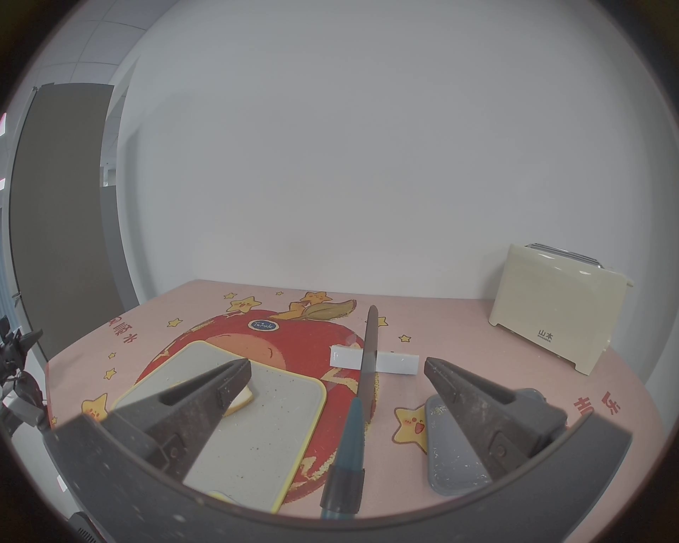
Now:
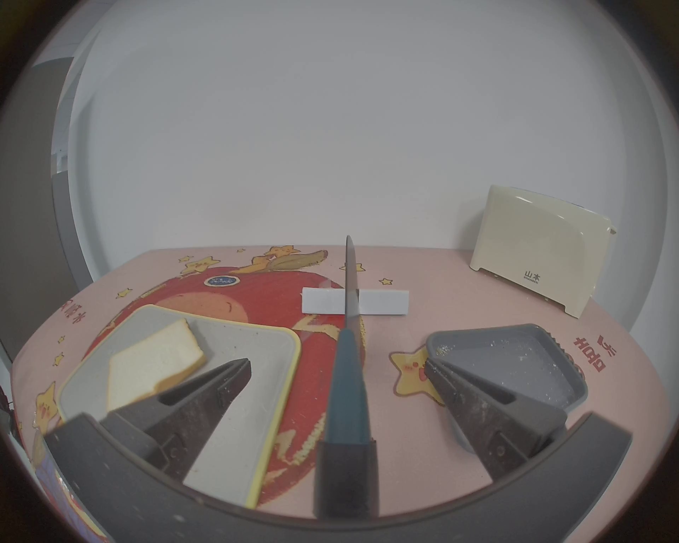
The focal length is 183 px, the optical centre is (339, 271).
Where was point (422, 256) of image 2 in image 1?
[443, 309]
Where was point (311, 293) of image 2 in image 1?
[339, 350]
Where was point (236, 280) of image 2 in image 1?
[275, 326]
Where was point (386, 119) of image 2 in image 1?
[412, 179]
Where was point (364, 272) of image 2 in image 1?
[386, 326]
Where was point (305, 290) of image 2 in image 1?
[333, 346]
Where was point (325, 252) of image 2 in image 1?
[354, 303]
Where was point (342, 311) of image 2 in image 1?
[362, 367]
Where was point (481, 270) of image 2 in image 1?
[498, 326]
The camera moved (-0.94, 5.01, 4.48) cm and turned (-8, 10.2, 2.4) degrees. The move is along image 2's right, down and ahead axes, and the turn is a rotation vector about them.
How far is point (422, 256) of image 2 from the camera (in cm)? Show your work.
Match in image 1: (443, 309)
Lens distortion: too large to triangulate
Depth ~ 34.7 cm
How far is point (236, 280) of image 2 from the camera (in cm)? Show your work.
Match in image 1: (275, 326)
Lens distortion: too large to triangulate
Depth ~ 26.3 cm
